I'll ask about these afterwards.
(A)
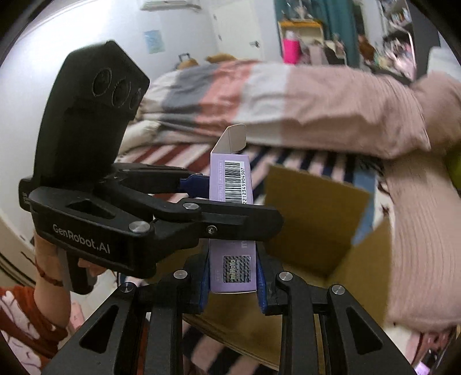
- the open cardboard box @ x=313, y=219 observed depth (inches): 7.8
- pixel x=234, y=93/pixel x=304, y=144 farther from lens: pixel x=234, y=93
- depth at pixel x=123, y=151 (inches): 28.4
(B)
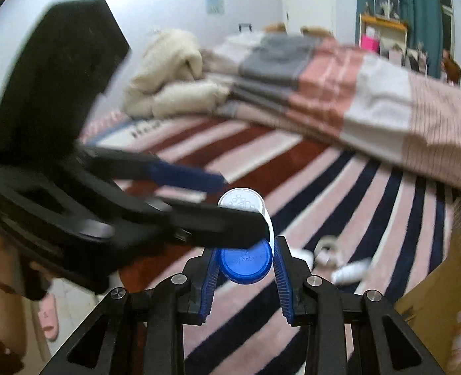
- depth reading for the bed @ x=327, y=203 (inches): 12.6
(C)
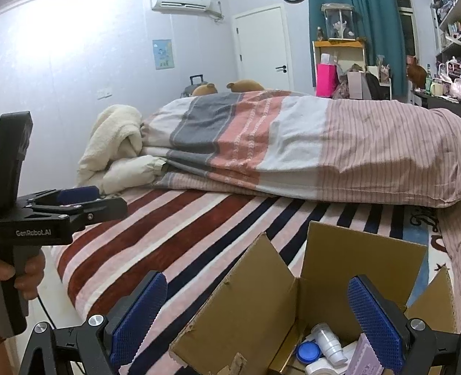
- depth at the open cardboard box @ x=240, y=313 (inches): 6.6
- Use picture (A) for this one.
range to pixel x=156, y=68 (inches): 74.4
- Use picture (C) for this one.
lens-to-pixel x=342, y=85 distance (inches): 84.1
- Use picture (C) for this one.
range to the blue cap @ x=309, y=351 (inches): 8.4
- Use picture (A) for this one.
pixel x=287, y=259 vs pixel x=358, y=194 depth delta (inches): 4.1
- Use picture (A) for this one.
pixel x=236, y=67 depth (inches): 22.5
